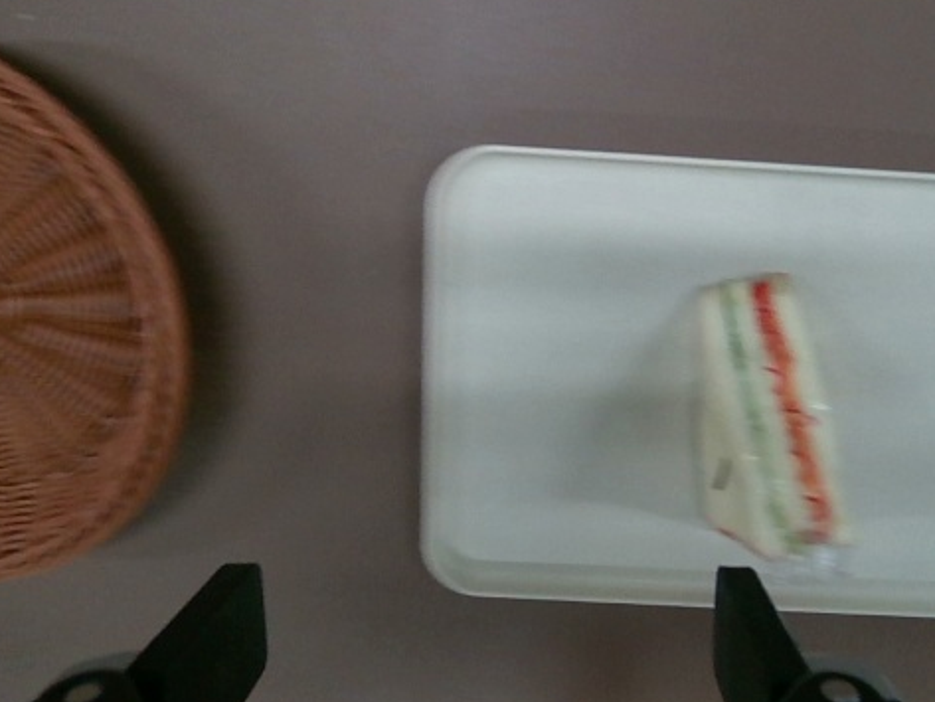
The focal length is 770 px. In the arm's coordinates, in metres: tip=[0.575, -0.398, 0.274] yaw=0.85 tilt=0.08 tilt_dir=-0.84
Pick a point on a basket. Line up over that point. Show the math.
Basket: pixel (54, 358)
Where the gripper would land: (532, 303)
Error right in the image ≈ -0.263 m
Error up in the image ≈ -0.026 m
Image right, in the arm's axes = (cos(yaw), sin(yaw)) = (cos(0.85), sin(0.85)) = (0.660, 0.751)
Image up, in the arm's axes = (-sin(yaw), cos(yaw)) = (-0.751, 0.660)
Move = error right × image right + error up × image up = -0.263 × (0.660, 0.751) + (-0.026) × (-0.751, 0.660) = (-0.154, -0.215) m
New position = tip + move = (0.575, -0.398) + (-0.154, -0.215) = (0.421, -0.613) m
Distance to move = √((-0.154)² + (-0.215)²) = 0.264 m
Lined up before moving (within 0.02 m)? 0.264 ≥ 0.02, so no
